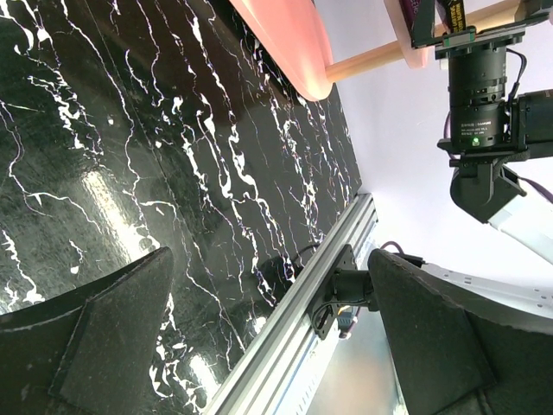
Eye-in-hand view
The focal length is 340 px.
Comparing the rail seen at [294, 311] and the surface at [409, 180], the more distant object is the surface at [409, 180].
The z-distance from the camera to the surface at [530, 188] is 40.1 cm.
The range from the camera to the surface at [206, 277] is 36.0 cm.
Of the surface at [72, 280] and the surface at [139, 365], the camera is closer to the surface at [139, 365].
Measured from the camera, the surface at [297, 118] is 56.0 cm away.
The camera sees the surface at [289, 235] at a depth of 50.7 cm.
